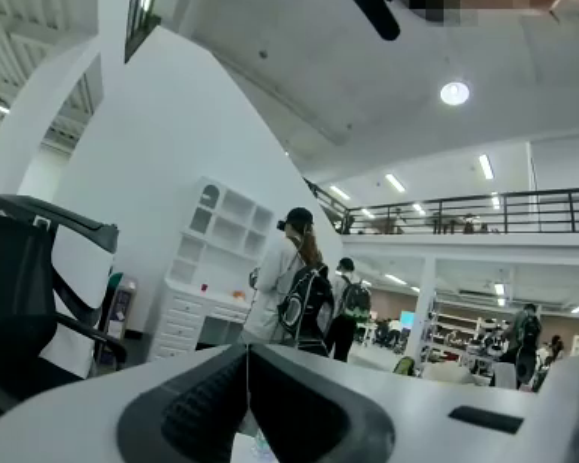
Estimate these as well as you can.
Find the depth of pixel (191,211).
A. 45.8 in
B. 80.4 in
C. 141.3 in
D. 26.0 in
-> B
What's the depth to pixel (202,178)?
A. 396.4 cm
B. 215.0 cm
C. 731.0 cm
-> B
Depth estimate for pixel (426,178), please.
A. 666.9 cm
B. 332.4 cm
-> A
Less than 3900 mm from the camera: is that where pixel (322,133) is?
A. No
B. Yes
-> A
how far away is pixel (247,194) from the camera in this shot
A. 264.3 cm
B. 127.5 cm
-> A
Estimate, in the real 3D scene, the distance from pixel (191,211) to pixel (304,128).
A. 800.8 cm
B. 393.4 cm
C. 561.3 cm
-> C
